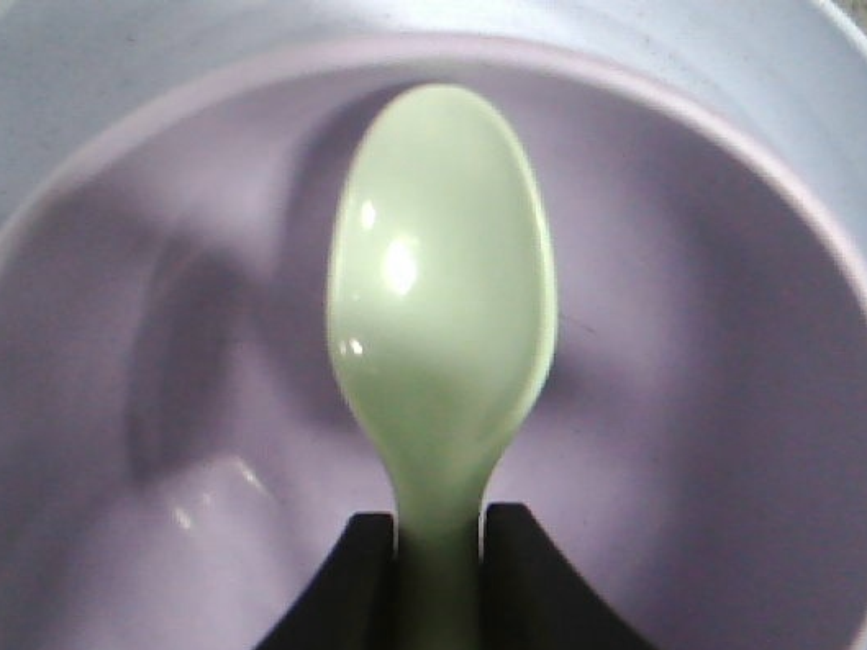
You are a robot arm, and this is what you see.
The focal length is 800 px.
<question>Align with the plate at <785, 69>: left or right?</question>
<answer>right</answer>
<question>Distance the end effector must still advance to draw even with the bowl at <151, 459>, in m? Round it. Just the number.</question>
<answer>0.04</answer>
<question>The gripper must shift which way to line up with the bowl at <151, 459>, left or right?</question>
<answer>left</answer>
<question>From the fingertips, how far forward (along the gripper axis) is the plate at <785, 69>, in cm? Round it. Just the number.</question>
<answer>7</answer>
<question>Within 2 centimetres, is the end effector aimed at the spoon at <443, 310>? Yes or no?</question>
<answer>no</answer>
